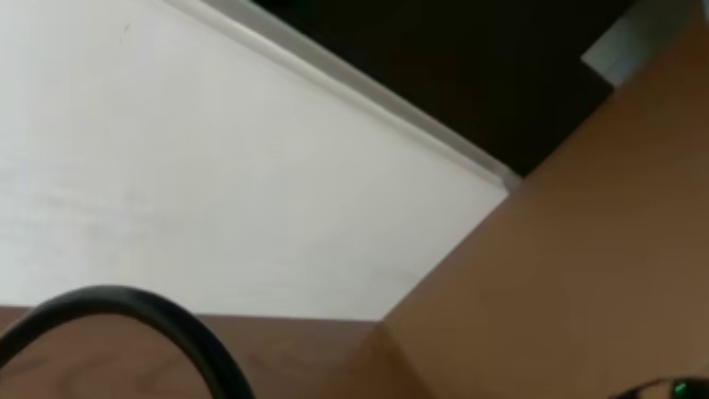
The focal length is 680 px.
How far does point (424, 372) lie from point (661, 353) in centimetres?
40.8

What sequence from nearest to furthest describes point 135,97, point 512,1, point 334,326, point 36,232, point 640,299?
point 135,97, point 36,232, point 512,1, point 640,299, point 334,326

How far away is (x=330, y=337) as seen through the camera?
1152 mm

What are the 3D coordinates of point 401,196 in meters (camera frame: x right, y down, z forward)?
(0.067, -0.004, 1.016)

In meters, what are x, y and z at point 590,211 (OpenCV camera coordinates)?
(0.390, 0.021, 1.176)

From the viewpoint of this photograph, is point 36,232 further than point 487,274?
No

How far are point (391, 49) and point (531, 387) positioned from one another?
0.629m

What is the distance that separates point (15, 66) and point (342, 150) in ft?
1.382

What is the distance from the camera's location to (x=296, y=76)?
2.246 feet

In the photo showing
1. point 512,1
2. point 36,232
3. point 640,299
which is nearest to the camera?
point 36,232

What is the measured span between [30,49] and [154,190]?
0.219m

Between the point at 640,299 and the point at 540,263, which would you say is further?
the point at 540,263

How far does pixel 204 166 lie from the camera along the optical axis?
0.695 meters

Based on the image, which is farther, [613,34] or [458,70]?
[613,34]

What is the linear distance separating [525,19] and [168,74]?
26.91 inches

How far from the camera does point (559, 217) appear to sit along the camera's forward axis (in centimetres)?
120.3

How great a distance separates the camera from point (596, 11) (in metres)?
1.181

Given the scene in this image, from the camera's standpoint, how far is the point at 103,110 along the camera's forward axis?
0.561m

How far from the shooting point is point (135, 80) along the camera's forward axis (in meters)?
0.560

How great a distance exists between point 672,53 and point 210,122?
81.9 centimetres

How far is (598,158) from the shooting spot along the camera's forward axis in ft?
3.871

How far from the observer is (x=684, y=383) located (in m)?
0.880

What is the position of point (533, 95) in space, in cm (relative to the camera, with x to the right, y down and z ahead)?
(30.3, -17.6, 120.3)
